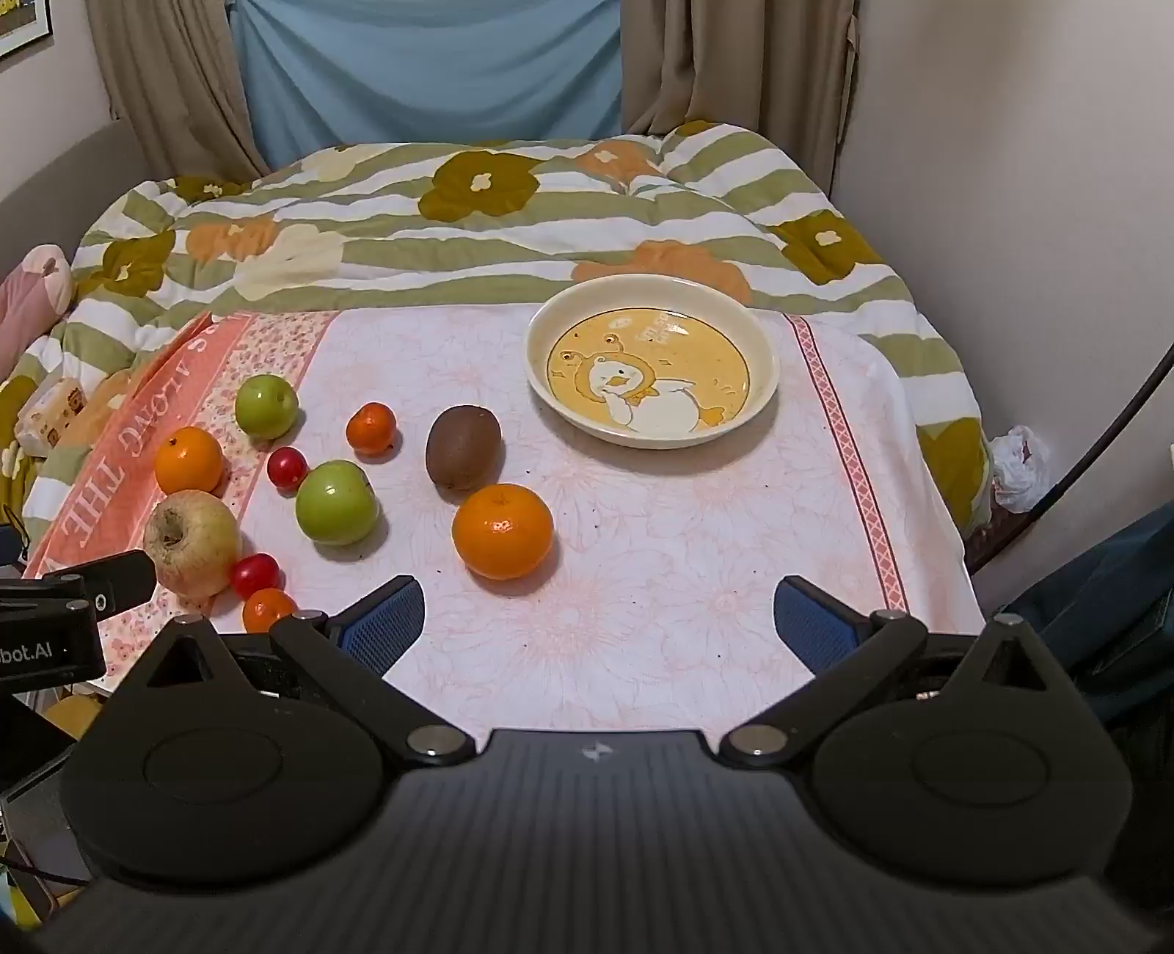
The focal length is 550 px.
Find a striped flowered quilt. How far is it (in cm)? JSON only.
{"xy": [417, 223], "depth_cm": 95.5}
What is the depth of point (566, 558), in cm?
33.5
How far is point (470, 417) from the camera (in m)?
0.36
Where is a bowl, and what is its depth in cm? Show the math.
Position in the image: (658, 362)
Edge pixels: (525, 361), (776, 361)
Span in the image = 776 - 525 = 251 px
Actual span: about 19.5 cm
Distance from the camera = focal length * actual span / span in the image = 550 * 19.5 / 251 = 42.7 cm
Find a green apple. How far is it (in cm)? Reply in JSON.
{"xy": [336, 508], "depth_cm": 30.9}
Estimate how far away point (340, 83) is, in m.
1.21
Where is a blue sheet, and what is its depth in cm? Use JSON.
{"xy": [332, 71], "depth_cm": 117.7}
